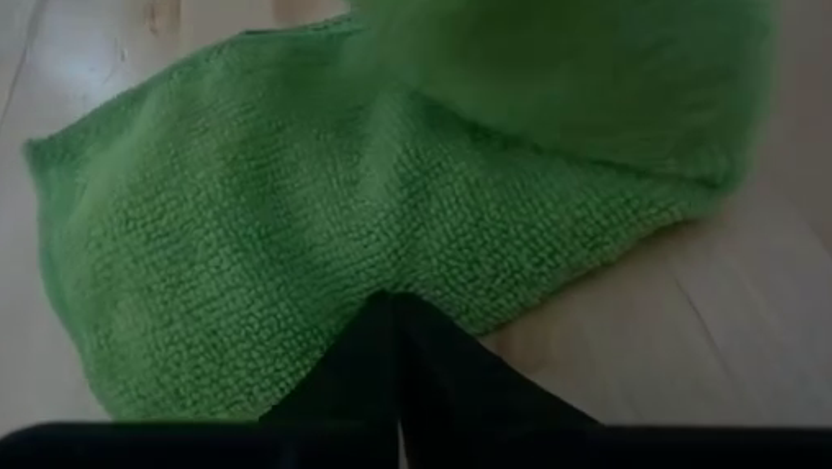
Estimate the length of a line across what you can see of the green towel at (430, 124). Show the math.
Physical size ≈ 16.2 cm
Endpoints: (43, 266), (765, 3)
Size in the image = √((765 - 43)² + (266 - 3)²) = 768 px
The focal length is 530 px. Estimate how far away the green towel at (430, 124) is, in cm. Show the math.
Depth = focal length · physical size / size in the image = 530 · 16.2 / 768 = 11.2 cm
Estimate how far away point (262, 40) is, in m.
0.140
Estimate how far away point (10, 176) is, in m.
0.201
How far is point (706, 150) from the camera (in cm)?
9.8
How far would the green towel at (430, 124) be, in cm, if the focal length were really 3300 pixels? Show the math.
Depth = focal length · physical size / size in the image = 3300 · 16.2 / 768 = 69.6 cm
